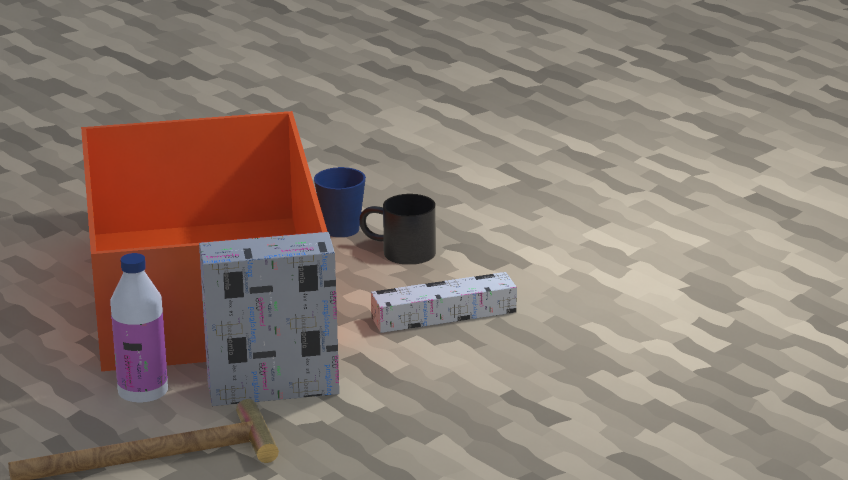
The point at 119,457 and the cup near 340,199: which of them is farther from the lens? The cup near 340,199.
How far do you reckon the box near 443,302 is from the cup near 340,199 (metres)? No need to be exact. 0.3 m.
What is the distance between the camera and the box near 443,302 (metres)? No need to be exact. 3.0 m.
